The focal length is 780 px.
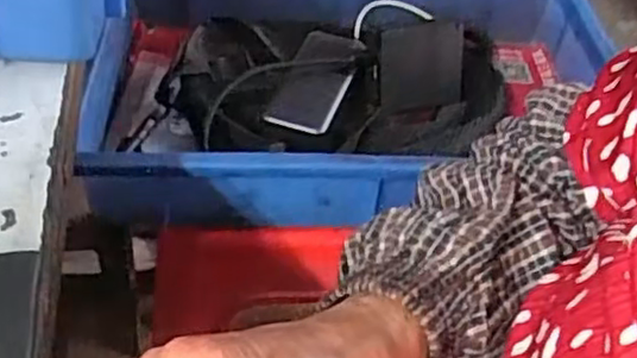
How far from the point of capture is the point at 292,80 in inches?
24.98

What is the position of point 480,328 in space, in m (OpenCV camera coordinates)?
(0.061, 0.057, 0.298)

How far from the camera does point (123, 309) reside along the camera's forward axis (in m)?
1.060

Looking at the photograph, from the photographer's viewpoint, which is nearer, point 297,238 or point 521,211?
point 521,211

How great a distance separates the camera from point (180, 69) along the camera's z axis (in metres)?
0.642

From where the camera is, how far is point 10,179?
0.366 meters

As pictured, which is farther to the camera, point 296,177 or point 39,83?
point 296,177

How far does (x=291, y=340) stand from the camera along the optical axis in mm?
237

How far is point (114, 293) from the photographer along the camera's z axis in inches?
41.31

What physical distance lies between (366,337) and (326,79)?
0.411 m

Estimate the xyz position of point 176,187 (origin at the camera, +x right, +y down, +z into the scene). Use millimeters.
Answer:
(-98, 6, 536)

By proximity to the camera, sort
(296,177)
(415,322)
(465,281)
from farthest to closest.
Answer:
(296,177) → (465,281) → (415,322)

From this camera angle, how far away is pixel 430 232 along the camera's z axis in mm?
307

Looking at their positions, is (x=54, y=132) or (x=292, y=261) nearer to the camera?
(x=54, y=132)

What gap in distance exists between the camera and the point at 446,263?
29.5 cm

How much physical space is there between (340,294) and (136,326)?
84.1 cm

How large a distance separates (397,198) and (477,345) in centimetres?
25.9

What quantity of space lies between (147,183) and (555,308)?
0.313 meters

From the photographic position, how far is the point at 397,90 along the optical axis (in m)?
0.658

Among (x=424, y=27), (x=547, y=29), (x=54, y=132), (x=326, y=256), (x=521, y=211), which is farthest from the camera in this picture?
(x=547, y=29)

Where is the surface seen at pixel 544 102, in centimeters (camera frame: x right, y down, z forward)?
(11.4, -3.8, 39.3)

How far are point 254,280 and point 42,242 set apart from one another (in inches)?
10.96

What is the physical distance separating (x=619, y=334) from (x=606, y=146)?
0.108 m
